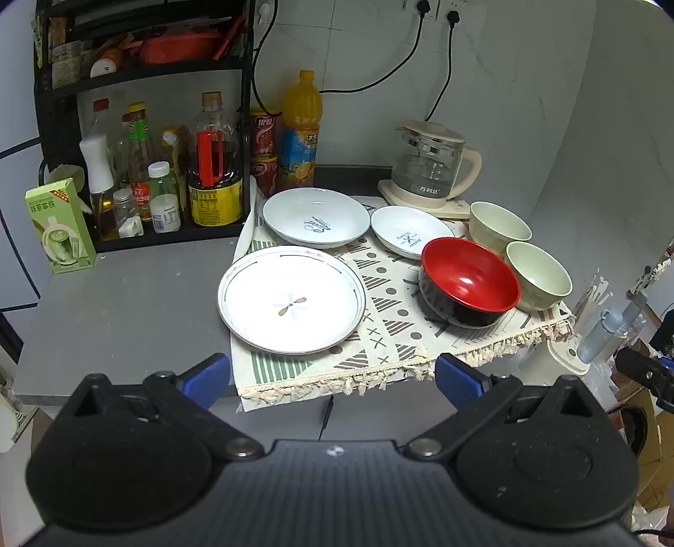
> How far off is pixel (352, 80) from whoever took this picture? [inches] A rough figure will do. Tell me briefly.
Pixel (352, 80) sits about 24 inches away.
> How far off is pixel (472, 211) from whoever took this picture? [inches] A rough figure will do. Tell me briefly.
Pixel (472, 211) sits about 23 inches away.
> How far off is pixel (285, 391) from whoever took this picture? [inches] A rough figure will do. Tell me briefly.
Pixel (285, 391) sits about 14 inches away.
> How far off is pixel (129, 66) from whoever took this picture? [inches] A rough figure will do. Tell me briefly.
Pixel (129, 66) sits about 13 inches away.
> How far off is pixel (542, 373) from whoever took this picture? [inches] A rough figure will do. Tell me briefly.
Pixel (542, 373) sits about 32 inches away.
